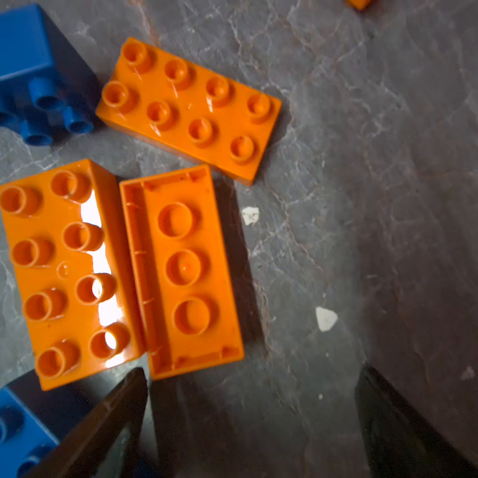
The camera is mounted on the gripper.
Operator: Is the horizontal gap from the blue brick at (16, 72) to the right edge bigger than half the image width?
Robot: yes
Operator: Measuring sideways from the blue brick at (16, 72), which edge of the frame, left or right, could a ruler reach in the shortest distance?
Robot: left
